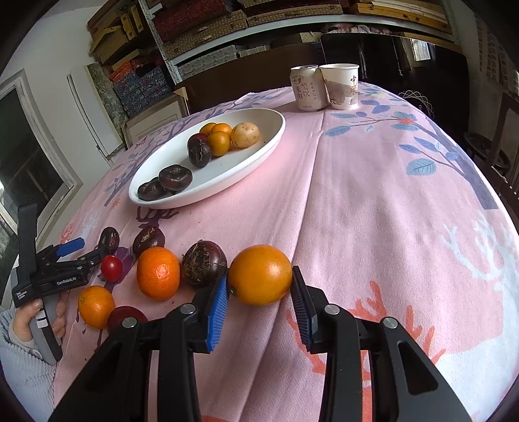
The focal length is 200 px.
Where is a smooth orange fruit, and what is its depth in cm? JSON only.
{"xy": [259, 274], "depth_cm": 10.4}
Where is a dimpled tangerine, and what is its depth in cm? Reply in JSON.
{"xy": [158, 273], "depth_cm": 13.5}
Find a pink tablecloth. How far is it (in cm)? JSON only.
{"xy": [373, 211], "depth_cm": 14.5}
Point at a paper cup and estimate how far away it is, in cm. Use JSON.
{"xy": [342, 86], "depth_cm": 26.2}
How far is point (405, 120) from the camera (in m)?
0.210
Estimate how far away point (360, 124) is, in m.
0.240
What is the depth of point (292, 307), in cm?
12.1
